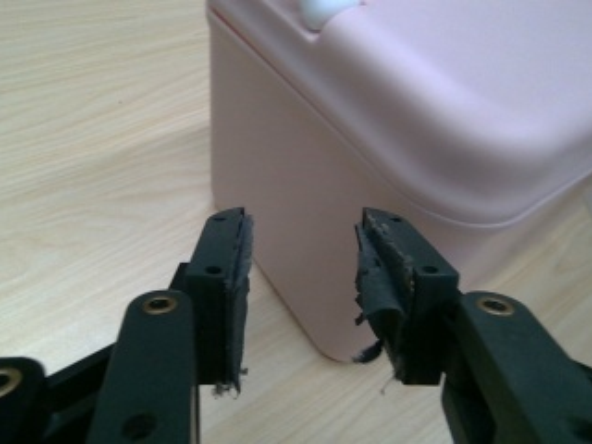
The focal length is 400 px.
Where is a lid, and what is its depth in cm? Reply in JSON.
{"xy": [487, 97], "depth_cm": 10.3}
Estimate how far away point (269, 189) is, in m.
0.188
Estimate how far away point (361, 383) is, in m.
0.203
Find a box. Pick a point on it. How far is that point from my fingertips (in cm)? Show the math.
Where the fingertips would meet: pixel (304, 248), depth ~ 11.4 cm
Box: pixel (441, 111), depth ~ 10.2 cm
Ahead = object depth - fingertip depth = 10.2 - 11.4 = -1.2 cm
Right of the fingertips ~ 3.4 cm
Down from the fingertips ~ -3.6 cm
Straight-line distance = sqrt(ahead**2 + right**2 + down**2) = sqrt((-1.2)**2 + 3.4**2 + (-3.6)**2) = 5.1 cm
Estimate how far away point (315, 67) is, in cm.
12.6
